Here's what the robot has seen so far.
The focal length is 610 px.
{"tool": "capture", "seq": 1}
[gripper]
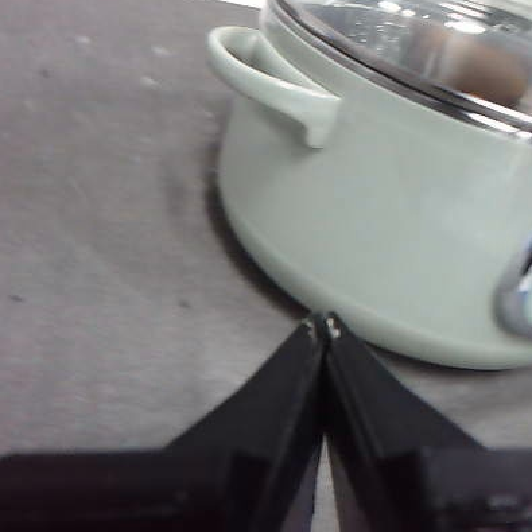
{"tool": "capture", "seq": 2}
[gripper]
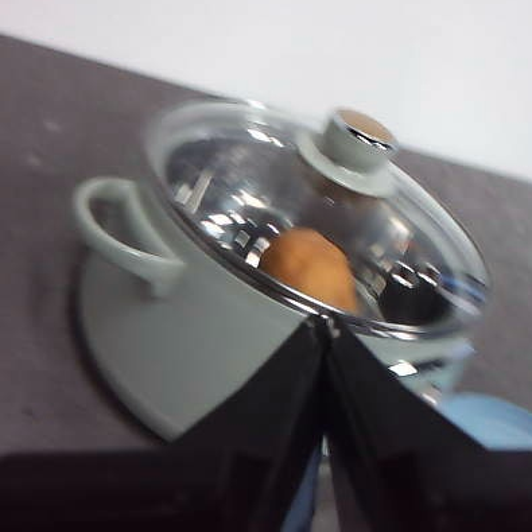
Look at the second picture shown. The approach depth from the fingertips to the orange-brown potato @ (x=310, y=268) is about 223 millimetres.
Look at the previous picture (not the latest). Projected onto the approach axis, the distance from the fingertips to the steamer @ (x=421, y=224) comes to 115 millimetres.
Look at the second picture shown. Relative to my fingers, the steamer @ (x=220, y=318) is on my left.
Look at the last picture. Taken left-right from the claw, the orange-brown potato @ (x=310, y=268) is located 7 millimetres to the left.
